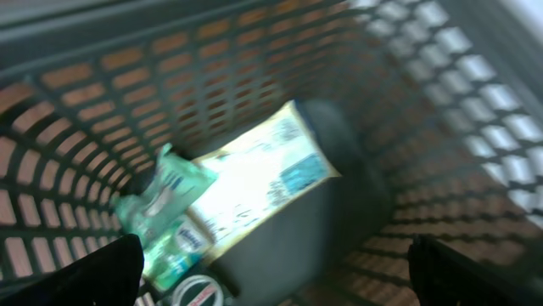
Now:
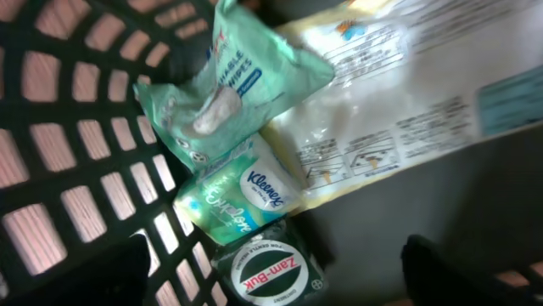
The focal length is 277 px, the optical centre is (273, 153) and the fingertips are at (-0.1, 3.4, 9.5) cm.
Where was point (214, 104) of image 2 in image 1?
[159, 197]
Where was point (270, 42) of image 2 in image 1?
[187, 165]
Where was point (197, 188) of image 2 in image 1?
[150, 248]
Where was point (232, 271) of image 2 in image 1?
[172, 304]
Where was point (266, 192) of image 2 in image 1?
[190, 239]
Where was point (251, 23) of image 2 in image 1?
[177, 158]
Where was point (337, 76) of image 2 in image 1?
[219, 177]
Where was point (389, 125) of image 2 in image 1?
[247, 196]
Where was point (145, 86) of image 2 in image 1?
[117, 197]
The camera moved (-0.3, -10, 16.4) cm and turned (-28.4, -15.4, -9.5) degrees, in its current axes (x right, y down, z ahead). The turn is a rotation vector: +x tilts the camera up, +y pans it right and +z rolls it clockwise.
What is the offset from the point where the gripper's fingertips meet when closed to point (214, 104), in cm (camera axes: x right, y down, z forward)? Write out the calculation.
Match in image 1: (159, 197)
Lens distortion: small
Without the rotation = (159, 197) rotated by (28.4, 15.4, 9.5) degrees = (242, 44)
Disparity in y = 44 - 104 = -60 px
Pixels from centre = 44 - 153 = -109 px
Depth = (focal length × move down - pixels from centre × move ahead) / disparity = (277 × (-10) - (-109) × 16.4) / (-60) = (-2770 - (-1787.6)) / (-60) = -982.4 / (-60) = 16.4 cm
Right of the camera = (x - centre x) × depth / focal length = (214 - 273) × 16.4 / 277 = -3.5 cm
Down from the camera = (y - centre y) × depth / focal length = (104 - 153) × 16.4 / 277 = -2.9 cm
From the fingertips = (right, down, depth) - fingertips = (-3.5, -2.9, 16.4) - (-0.1, 3.4, 9.5) = (-3.4, -6.3, 6.9) cm
Would the fingertips close on that exact spot? no
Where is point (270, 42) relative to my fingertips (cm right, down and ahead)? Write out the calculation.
Match in image 1: (187, 165)
Lens distortion: small
Without the rotation = (187, 165) rotated by (28.4, 15.4, 9.5) degrees = (271, 11)
Disparity in y = 11 - 42 = -31 px
Pixels from centre = 11 - 153 = -142 px
Depth = (focal length × move down - pixels from centre × move ahead) / disparity = (277 × (-10) - (-142) × 16.4) / (-31) = (-2770 - (-2328.8)) / (-31) = -441.2 / (-31) = 14.2 cm
Right of the camera = (x - centre x) × depth / focal length = (270 - 273) × 14.2 / 277 = -0.2 cm
Down from the camera = (y - centre y) × depth / focal length = (42 - 153) × 14.2 / 277 = -5.7 cm
From the fingertips = (right, down, depth) - fingertips = (-0.2, -5.7, 14.2) - (-0.1, 3.4, 9.5) = (-0.1, -9.1, 4.7) cm
Would the fingertips close on that exact spot? no
